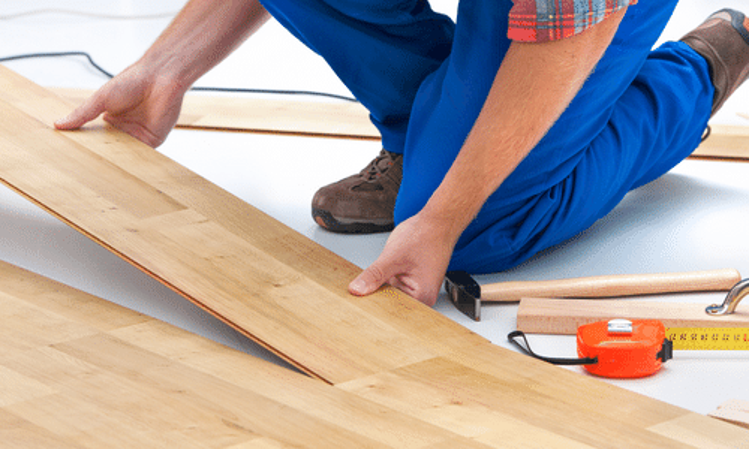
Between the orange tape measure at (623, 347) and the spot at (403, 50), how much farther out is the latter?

Roughly 33cm

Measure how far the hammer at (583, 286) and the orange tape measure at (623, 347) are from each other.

Roughly 15cm

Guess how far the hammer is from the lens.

Roughly 126cm

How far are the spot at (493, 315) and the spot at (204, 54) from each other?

Roughly 50cm

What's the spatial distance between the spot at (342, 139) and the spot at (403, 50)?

Roughly 41cm

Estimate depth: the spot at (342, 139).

Roughly 184cm

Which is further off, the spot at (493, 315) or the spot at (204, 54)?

The spot at (204, 54)

